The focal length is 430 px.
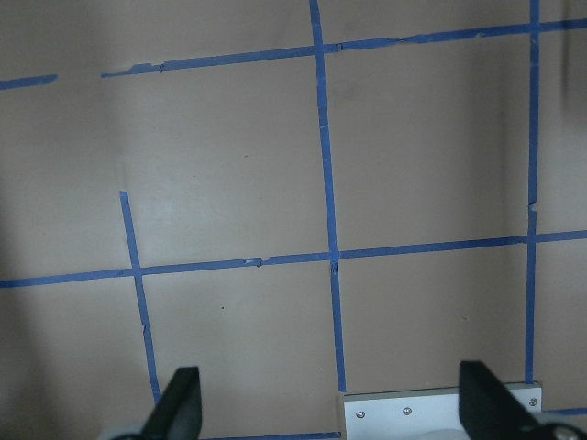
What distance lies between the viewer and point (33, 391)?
1.879 ft

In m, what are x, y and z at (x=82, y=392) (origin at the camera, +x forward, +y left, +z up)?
(0.570, 0.286, -0.232)

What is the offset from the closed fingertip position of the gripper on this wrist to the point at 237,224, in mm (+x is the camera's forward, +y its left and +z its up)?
(358, 83, 53)

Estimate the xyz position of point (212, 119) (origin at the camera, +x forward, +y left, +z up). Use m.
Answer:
(0.495, 0.096, 0.116)

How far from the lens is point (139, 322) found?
547 mm

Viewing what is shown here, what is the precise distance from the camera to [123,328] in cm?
55.0

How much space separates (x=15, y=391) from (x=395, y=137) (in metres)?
0.600

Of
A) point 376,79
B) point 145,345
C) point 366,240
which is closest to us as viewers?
point 376,79

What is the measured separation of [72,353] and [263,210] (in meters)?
0.319

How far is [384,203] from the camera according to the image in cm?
50.8

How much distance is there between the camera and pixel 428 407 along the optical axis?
0.549m

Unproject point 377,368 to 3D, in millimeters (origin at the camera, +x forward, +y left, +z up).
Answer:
(551, -106, -192)

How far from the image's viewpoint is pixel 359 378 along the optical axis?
55.4 cm

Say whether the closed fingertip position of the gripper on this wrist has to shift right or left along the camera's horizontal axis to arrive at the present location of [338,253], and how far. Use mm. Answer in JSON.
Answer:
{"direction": "right", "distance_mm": 41}

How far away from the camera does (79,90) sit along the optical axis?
492 millimetres

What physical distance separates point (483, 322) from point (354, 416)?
205mm

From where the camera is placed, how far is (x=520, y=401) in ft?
1.787

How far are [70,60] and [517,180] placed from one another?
0.535 metres

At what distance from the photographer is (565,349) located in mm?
539

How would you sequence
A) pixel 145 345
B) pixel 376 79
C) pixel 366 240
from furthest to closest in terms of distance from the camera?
1. pixel 145 345
2. pixel 366 240
3. pixel 376 79

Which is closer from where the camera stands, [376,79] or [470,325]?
[376,79]

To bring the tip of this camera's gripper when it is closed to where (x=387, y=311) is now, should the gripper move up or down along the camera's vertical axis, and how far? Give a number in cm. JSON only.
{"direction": "down", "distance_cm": 5.7}

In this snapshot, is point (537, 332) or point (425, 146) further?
point (537, 332)

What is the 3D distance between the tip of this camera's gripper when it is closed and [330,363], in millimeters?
413

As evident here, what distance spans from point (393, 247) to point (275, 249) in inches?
5.67
